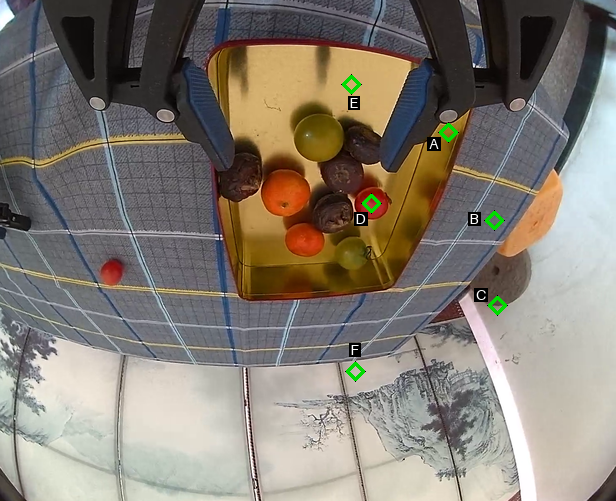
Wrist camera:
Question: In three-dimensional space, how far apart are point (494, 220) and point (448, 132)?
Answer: Roughly 22.3 centimetres.

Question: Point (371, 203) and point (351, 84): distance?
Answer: It's about 10.4 centimetres.

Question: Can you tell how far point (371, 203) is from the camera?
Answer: Around 22.0 centimetres.

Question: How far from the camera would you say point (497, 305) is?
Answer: Its depth is about 124.9 centimetres.

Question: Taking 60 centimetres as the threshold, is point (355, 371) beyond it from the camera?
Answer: Yep

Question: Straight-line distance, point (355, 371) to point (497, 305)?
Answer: I'd say 97.8 centimetres.

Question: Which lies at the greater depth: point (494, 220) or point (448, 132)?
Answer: I'd go with point (494, 220).

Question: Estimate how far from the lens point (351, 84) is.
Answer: Looks like 16.0 centimetres.

